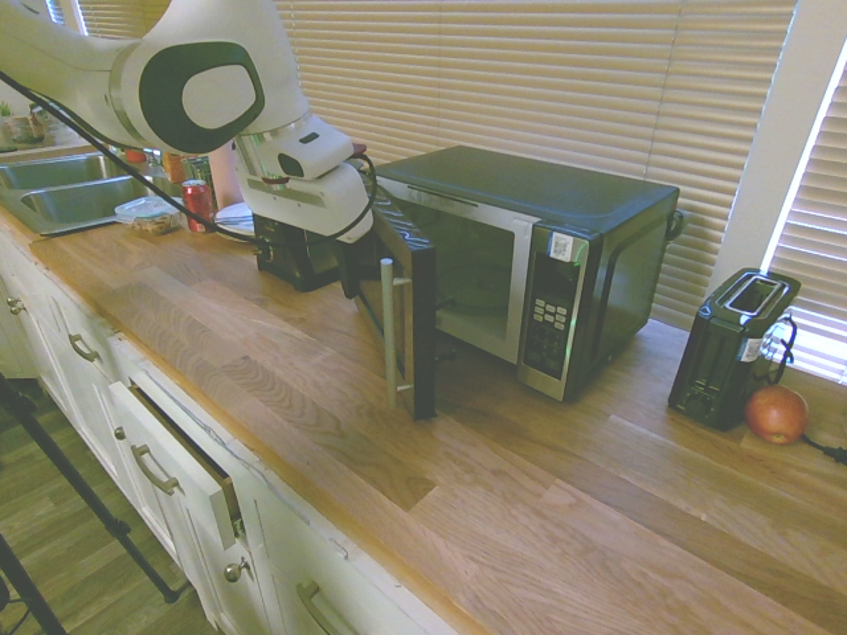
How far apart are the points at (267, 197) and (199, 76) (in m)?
0.202
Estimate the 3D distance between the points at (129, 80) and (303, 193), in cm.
19.0
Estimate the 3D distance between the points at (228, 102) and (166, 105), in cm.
5.1
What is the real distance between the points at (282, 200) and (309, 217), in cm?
4.3
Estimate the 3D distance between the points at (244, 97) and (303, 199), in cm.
13.3
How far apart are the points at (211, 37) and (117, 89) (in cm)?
8.8
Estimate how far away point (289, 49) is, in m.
0.500
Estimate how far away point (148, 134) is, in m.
0.441
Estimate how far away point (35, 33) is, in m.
0.429
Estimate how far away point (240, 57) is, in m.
0.445
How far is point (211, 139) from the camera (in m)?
0.450
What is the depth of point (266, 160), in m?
0.528
